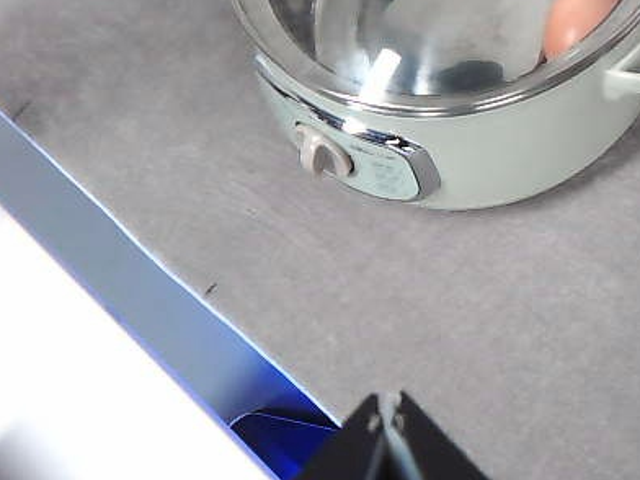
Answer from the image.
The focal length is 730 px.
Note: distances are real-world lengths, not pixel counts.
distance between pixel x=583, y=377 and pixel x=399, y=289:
5 inches.
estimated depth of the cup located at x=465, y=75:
Cup not visible.
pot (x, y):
x=490, y=144
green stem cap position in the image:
Not in frame.
